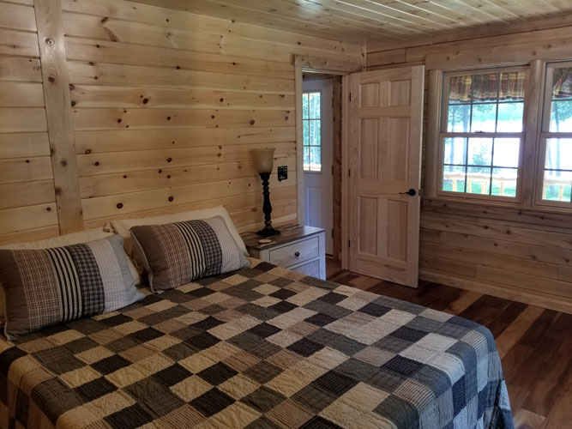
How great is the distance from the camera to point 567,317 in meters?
3.45

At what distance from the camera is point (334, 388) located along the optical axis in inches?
59.2

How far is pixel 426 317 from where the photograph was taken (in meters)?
2.00

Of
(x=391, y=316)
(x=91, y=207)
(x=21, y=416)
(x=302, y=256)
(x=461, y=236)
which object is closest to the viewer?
(x=21, y=416)

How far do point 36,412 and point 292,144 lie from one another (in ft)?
8.88

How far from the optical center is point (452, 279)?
4.14 metres

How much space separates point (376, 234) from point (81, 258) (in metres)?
2.85

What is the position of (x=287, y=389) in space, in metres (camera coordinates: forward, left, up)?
(1.50, -0.01, -0.58)

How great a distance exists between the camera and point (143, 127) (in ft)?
9.09

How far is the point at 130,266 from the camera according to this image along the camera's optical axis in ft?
7.98

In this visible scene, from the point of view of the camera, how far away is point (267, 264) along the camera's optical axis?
2.82 meters

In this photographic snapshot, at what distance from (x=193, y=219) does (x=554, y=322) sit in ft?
9.05

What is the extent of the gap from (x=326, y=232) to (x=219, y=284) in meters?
2.63

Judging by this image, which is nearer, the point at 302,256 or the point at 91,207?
the point at 91,207

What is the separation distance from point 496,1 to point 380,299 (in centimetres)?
203

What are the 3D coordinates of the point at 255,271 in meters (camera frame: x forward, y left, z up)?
(2.71, 0.18, -0.34)

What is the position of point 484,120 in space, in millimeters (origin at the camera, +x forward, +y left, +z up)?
(3781, -1662, 788)

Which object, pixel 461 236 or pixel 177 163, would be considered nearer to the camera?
pixel 177 163

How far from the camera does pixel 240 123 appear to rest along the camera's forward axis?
331cm

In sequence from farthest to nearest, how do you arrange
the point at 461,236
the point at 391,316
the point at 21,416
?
the point at 461,236
the point at 391,316
the point at 21,416

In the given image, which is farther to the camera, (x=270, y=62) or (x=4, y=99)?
(x=270, y=62)

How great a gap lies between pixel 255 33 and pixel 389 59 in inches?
59.2

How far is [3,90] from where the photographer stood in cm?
221
